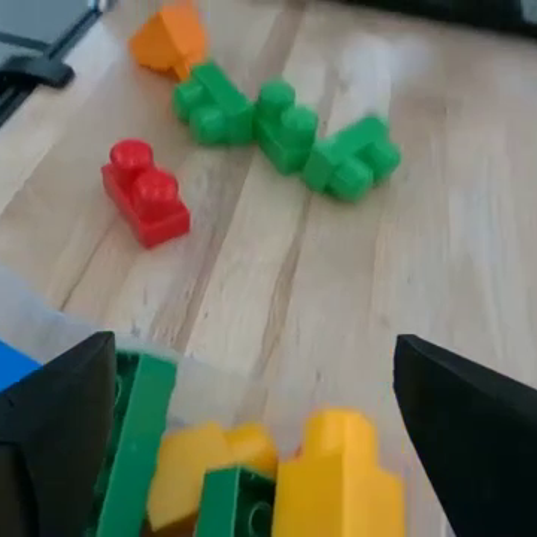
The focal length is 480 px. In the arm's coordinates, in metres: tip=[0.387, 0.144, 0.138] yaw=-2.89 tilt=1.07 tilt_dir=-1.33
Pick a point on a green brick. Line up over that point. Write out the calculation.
Green brick: at (237, 492)
Spot straight below the gripper: (237, 463)
Offset right in the image ≈ 0.001 m
Offset up in the image ≈ -0.009 m
Image right, in the arm's axes = (cos(yaw), sin(yaw)) = (cos(-2.89), sin(-2.89)) = (-0.969, -0.249)
Image up, in the arm's axes = (-sin(yaw), cos(yaw)) = (0.249, -0.969)
Move = offset right * image right + offset up * image up = 0.001 * (-0.969, -0.249) + (-0.009) * (0.249, -0.969) = (-0.003, 0.008) m
Target = tip + move = (0.387, 0.144) + (-0.003, 0.008) = (0.384, 0.152) m
Distance to move = sqrt((-0.003)^2 + 0.008^2) = 0.009 m
Lined up before moving (within 0.02 m)? 0.009 < 0.02, so yes
